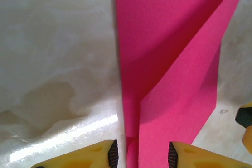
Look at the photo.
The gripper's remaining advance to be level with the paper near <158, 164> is 3.4 cm.
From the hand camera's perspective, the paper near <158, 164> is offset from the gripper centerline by 5.3 cm down.
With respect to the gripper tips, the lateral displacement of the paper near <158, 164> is 1.3 cm right.
